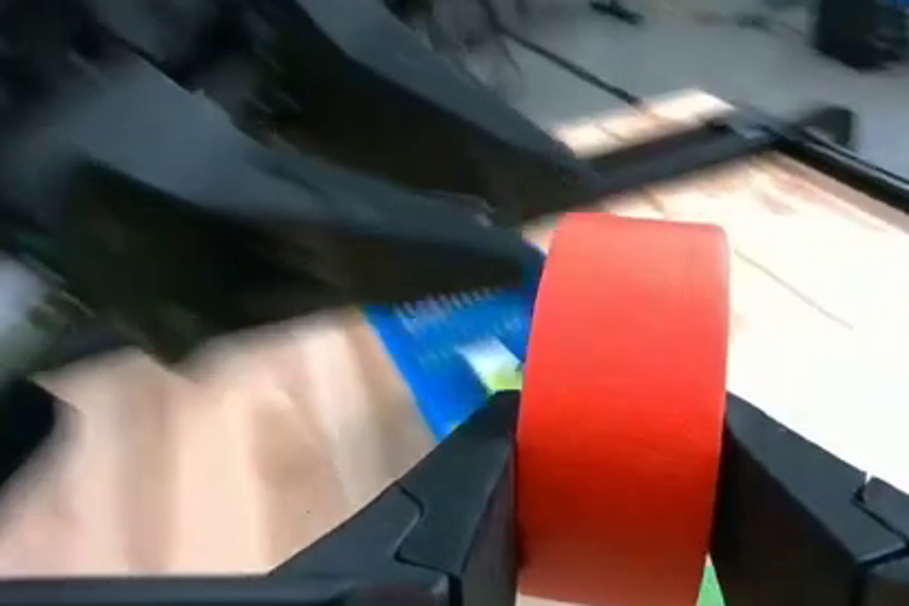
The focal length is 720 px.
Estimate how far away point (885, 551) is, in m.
0.061
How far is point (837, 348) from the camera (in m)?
0.433
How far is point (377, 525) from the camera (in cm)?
6.6
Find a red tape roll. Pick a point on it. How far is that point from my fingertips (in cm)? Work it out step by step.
Where the fingertips would meet: at (624, 430), depth ≈ 10.9 cm
Red tape roll: at (629, 343), depth ≈ 8.9 cm
Forward = object depth - fingertip depth = 8.9 - 10.9 = -2.0 cm
Right of the fingertips ≈ -0.1 cm
Down from the fingertips ≈ -1.4 cm
Total distance = √(forward² + right² + down²) = √((-2.0)² + (-0.1)² + (-1.4)²) = 2.4 cm
